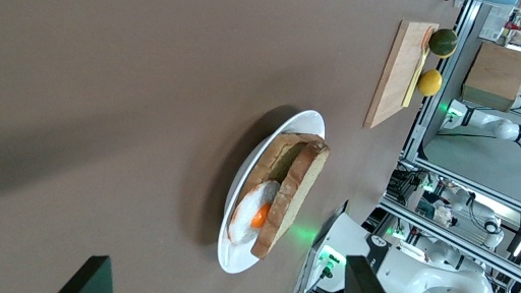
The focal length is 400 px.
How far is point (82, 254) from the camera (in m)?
0.298
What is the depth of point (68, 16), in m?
0.216
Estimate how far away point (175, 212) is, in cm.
37.9
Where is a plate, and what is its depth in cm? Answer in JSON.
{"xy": [236, 257], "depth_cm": 48.1}
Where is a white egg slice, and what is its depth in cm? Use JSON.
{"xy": [241, 231], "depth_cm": 46.0}
